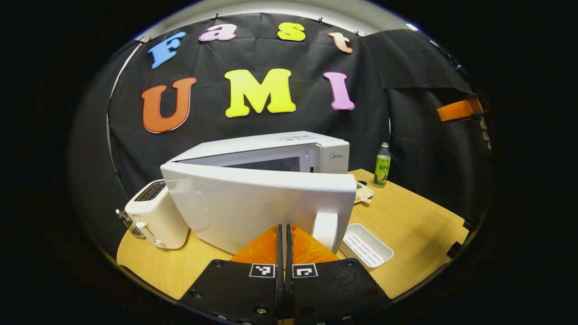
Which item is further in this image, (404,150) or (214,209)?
(404,150)

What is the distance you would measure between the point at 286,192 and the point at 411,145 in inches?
39.31

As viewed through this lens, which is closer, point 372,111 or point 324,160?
point 324,160

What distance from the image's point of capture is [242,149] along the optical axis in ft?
0.88

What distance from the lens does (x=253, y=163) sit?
283 millimetres

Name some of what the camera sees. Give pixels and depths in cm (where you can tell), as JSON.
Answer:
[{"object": "toaster", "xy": [156, 214]}, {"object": "microwave door", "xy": [253, 207], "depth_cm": 14.6}, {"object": "white tray", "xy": [366, 246], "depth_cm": 24.0}]

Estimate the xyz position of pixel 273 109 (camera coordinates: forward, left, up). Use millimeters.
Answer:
(620, 65, 288)

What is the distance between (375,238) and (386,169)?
0.34m

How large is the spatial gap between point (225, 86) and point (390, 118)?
0.97 m

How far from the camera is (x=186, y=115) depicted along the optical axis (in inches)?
18.74

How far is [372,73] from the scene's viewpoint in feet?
2.10

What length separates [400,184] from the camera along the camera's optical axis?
76.0 cm

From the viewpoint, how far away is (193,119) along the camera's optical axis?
0.50 metres

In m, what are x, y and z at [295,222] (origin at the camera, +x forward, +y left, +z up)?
(0.142, -0.008, -0.070)

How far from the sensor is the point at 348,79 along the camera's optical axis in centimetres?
66.9

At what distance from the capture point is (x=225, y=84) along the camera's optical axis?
513 millimetres

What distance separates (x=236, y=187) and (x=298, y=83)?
0.70 metres

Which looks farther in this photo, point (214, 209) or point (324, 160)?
point (324, 160)
